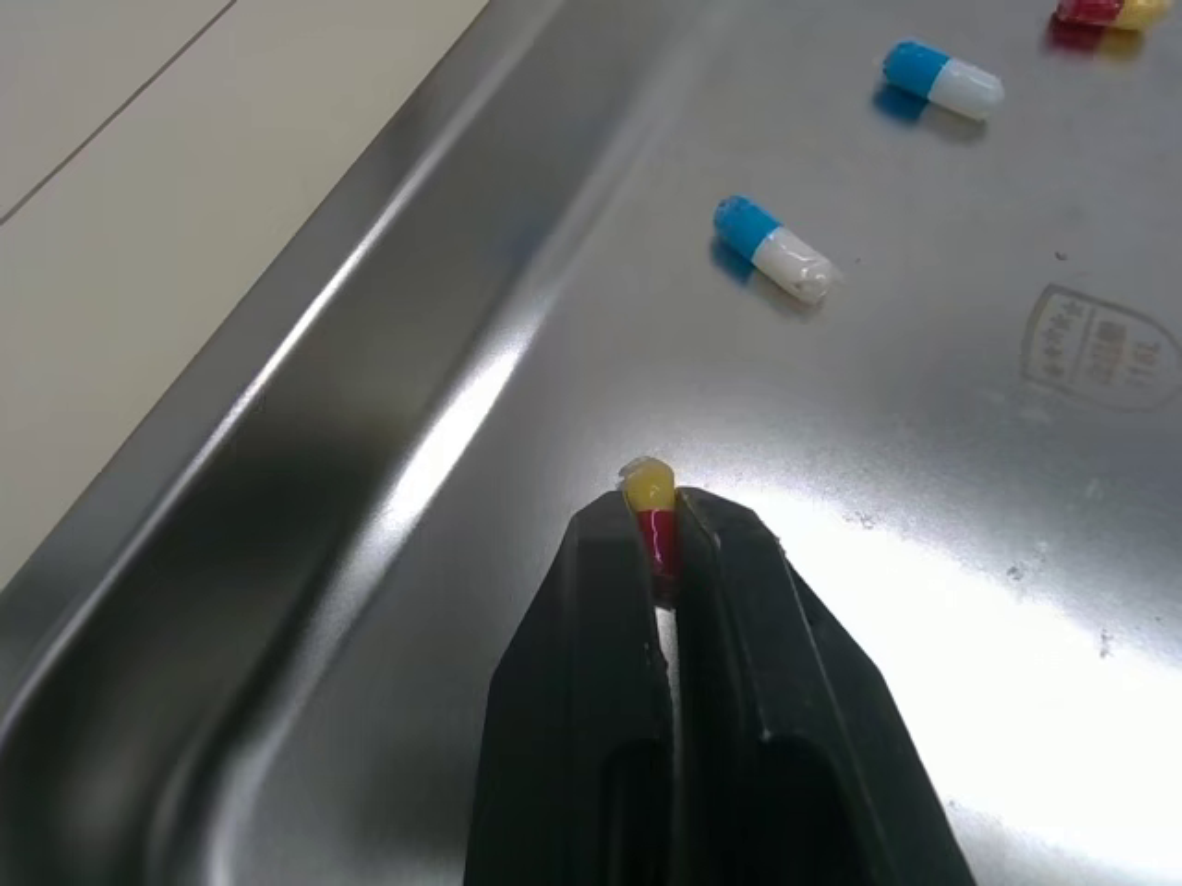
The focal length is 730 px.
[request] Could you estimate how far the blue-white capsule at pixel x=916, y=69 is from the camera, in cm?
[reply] 13.3 cm
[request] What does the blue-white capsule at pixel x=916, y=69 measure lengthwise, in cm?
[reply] 2.2 cm
